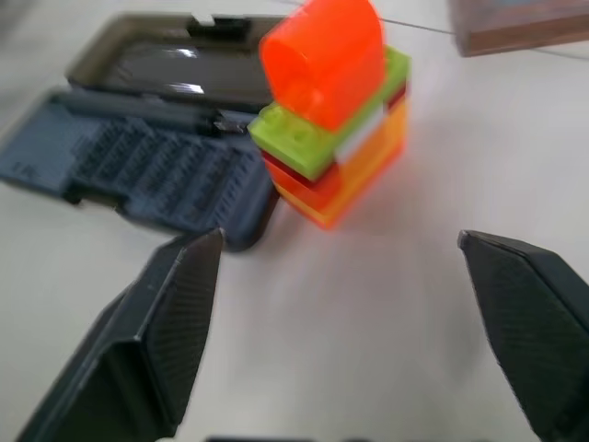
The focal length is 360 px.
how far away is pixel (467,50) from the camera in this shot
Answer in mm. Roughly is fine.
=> 222 millimetres
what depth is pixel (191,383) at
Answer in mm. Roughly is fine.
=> 75 millimetres
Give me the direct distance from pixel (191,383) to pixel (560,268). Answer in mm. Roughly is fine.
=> 77 millimetres
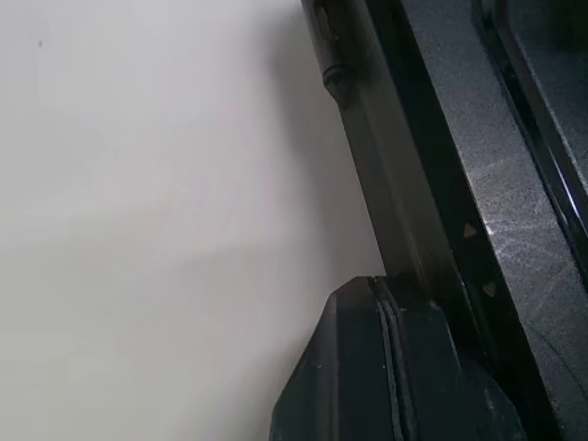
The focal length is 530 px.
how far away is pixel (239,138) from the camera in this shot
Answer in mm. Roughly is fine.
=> 116 millimetres
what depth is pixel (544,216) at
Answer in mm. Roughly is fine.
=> 77 millimetres
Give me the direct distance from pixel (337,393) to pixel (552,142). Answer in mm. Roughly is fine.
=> 56 millimetres
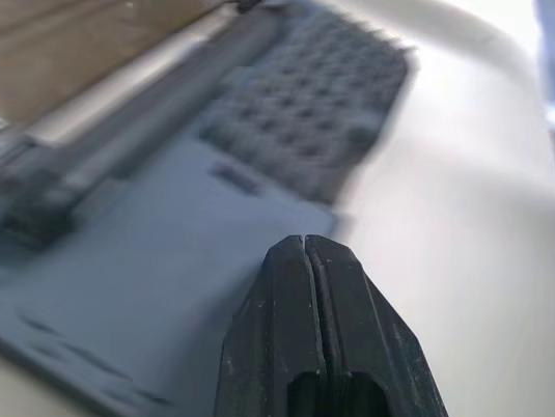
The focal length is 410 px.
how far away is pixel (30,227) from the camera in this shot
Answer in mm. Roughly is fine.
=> 87 millimetres
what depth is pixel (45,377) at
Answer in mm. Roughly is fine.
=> 77 millimetres
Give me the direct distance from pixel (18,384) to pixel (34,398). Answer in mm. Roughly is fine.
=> 4 millimetres
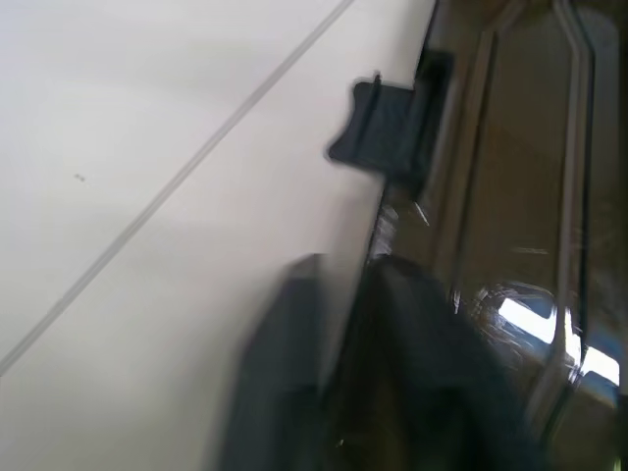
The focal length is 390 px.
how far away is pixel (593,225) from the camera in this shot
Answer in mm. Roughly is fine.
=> 105 millimetres
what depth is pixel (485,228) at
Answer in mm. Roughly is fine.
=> 104 millimetres
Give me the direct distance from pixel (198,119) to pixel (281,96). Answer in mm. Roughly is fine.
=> 28 millimetres
